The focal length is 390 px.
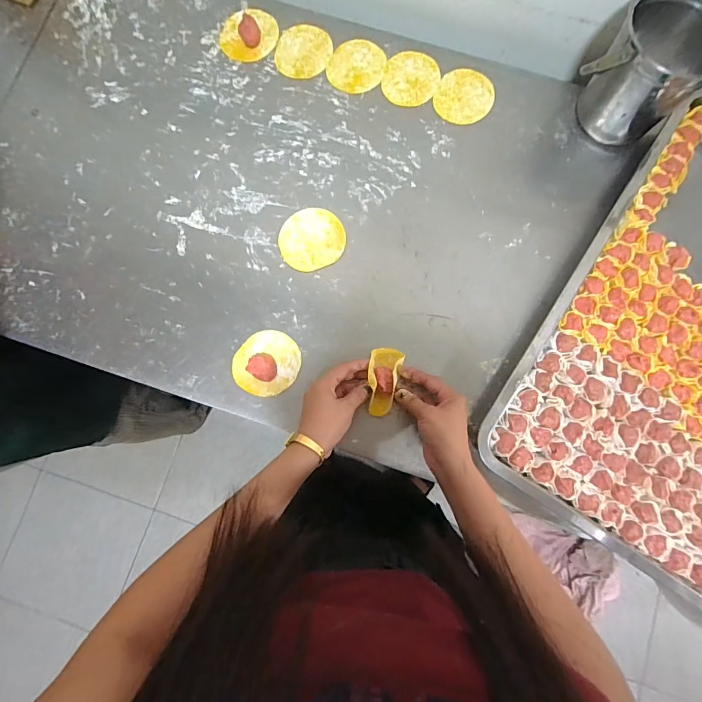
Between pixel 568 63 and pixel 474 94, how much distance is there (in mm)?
156

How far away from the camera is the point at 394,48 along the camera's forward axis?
0.577m

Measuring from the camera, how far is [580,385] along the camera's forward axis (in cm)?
47.4

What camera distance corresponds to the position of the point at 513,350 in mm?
510

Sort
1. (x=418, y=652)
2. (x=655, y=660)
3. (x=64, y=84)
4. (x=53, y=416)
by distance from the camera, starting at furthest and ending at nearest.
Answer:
1. (x=655, y=660)
2. (x=53, y=416)
3. (x=64, y=84)
4. (x=418, y=652)

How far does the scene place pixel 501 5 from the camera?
53.9 cm

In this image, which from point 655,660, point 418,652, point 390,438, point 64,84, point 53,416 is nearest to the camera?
point 418,652

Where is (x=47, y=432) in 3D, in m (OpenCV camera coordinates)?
(-0.529, 0.141, 0.677)

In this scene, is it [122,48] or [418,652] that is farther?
[122,48]

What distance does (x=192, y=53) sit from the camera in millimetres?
575

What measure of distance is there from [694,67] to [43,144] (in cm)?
86.4

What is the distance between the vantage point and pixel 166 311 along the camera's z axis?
1.707 feet

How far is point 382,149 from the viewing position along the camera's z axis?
1.815ft

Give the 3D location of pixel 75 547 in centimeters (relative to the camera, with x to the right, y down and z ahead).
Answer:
(-85.6, 61.1, 120.8)

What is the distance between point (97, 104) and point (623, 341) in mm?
788

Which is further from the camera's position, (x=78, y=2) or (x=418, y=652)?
(x=78, y=2)

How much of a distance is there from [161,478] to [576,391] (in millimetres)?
1198

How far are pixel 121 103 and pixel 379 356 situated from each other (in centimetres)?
52.3

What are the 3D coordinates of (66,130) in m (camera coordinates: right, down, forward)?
(-0.407, -0.315, 0.555)

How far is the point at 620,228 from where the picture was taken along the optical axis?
19.87 inches

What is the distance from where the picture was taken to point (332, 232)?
1.742 ft

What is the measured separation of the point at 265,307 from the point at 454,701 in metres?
0.439
